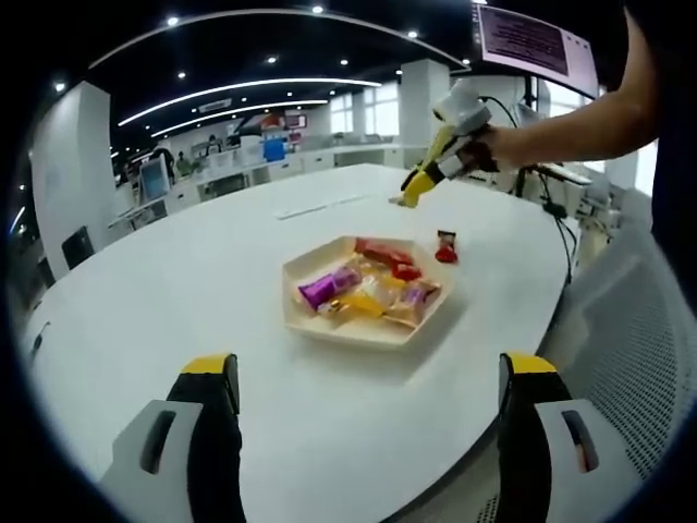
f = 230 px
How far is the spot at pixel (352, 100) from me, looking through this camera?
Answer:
Approximately 529.5 cm.
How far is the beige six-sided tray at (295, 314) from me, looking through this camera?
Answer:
Approximately 24.5 cm.
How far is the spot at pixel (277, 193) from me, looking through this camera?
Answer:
Approximately 82.5 cm.
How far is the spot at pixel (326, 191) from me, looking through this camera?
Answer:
Approximately 77.9 cm.
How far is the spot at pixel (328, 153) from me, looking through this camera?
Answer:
Approximately 255.1 cm.
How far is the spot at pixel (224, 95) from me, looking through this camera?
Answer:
Approximately 382.9 cm.
